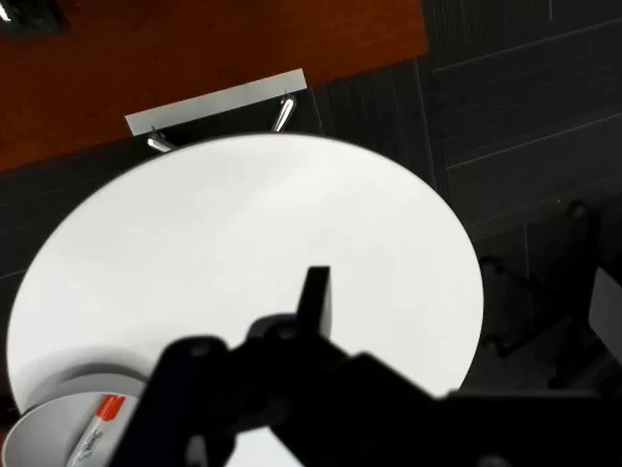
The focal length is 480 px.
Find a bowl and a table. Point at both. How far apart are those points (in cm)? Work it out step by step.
Bowl: pixel (35, 435), depth ≈ 56.5 cm
Table: pixel (220, 235), depth ≈ 54.4 cm
Gap in the image plane ≈ 32.2 cm
Depth gap = 56.5 − 54.4 = 2.1 cm
Distance = √(gap in the image plane² + depth gap²) = √(32.2² + 2.1²) = 32.3 cm
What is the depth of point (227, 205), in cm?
52.9
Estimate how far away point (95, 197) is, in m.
0.487
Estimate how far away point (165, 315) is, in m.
0.569
